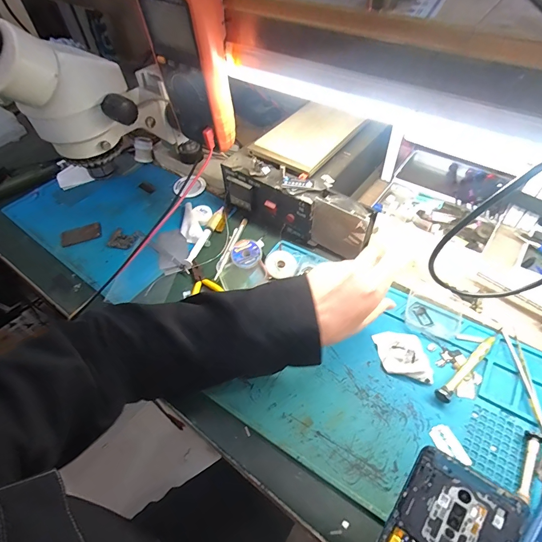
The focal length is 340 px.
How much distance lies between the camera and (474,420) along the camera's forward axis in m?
0.356

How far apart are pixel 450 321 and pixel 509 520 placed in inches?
9.01

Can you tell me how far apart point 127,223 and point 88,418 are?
1.183 ft

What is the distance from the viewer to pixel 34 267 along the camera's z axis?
50.6 cm

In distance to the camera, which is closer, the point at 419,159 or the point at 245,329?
the point at 245,329

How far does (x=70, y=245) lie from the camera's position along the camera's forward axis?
0.547 metres

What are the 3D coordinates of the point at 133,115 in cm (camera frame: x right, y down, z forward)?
(-16.9, -19.0, 42.0)

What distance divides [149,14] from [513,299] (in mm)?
527

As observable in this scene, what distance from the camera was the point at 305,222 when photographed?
0.491 meters

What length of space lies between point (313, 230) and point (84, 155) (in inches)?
13.04

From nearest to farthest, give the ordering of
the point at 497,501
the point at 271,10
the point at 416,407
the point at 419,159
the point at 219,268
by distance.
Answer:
the point at 497,501, the point at 271,10, the point at 416,407, the point at 219,268, the point at 419,159

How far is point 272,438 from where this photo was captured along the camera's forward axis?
35.5cm

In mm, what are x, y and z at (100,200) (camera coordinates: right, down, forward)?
(-307, -127, 614)

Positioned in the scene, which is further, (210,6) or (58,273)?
(58,273)

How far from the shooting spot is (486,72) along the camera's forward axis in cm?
25.8

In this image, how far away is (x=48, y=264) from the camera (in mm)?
507

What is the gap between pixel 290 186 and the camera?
0.468 metres

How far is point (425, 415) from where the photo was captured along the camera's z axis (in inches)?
14.20

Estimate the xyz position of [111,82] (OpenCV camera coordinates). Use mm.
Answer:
(-190, -223, 408)

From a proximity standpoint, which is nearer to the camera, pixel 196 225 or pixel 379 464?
pixel 379 464

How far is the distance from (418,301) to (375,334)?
0.078 meters

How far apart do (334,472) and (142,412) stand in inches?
37.49

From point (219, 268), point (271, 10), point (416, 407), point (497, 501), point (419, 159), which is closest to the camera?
point (497, 501)
